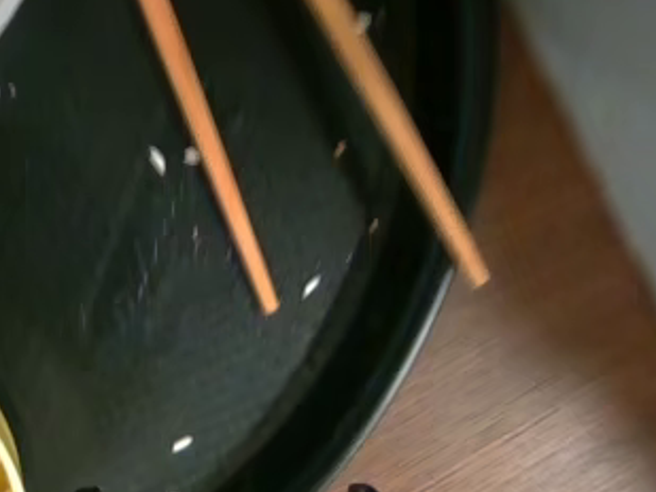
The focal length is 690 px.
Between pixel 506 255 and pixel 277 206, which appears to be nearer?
pixel 277 206

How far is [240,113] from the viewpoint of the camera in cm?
20.1

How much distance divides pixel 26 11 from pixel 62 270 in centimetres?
7.3

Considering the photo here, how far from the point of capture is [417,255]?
205 mm

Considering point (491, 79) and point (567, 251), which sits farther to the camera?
point (567, 251)

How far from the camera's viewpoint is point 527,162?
22.8 centimetres

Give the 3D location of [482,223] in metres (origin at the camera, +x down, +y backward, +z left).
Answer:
(-0.007, -0.225, -0.047)

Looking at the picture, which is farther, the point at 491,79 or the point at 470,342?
the point at 470,342

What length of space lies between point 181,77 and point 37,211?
56 millimetres

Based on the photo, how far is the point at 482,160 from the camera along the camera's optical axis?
0.657 ft

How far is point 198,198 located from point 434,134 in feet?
0.231

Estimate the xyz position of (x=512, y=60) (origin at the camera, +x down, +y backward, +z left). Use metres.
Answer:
(-0.057, -0.223, -0.055)

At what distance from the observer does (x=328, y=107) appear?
0.206m

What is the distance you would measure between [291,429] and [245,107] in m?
0.097

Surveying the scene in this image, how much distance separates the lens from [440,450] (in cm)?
22.6

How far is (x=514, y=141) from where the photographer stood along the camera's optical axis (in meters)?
0.226

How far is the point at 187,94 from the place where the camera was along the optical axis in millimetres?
193

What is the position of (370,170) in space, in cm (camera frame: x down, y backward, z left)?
(-2.2, -21.0, -1.2)

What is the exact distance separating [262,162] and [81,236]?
0.186 feet

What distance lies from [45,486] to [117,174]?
0.095m

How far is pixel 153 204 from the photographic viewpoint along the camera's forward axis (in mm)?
196
